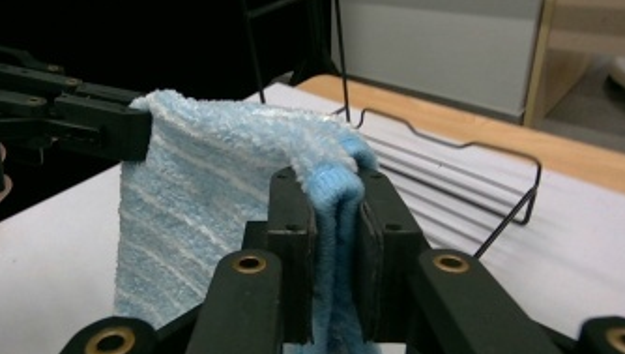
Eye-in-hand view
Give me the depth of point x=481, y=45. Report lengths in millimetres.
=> 1444 mm
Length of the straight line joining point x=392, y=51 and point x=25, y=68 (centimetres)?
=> 166.6 cm
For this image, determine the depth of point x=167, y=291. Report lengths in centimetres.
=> 16.6 cm
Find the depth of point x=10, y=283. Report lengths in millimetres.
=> 379 mm
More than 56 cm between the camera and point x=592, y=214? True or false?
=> false
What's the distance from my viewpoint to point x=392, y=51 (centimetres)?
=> 171.9 cm
